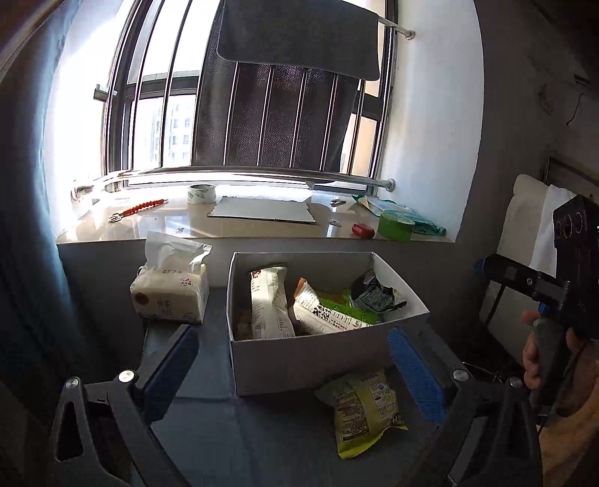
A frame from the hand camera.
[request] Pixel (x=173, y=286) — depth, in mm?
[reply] 345 mm
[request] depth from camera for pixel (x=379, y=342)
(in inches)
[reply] 11.2 in
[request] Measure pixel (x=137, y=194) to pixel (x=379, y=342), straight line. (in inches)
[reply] 34.4 in
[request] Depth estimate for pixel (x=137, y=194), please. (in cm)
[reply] 68.1 cm
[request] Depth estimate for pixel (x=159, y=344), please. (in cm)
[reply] 31.9 cm
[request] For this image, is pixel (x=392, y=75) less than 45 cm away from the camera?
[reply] No
